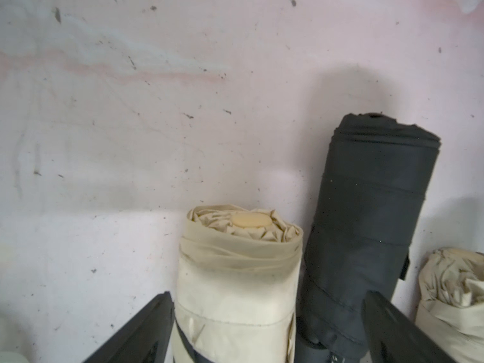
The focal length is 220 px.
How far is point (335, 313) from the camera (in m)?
0.117
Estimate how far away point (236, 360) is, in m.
0.102
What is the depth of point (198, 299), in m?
0.095
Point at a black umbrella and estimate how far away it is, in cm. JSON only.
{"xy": [370, 213], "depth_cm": 11.1}
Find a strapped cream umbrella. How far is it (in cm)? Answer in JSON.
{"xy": [238, 296], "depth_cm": 9.6}
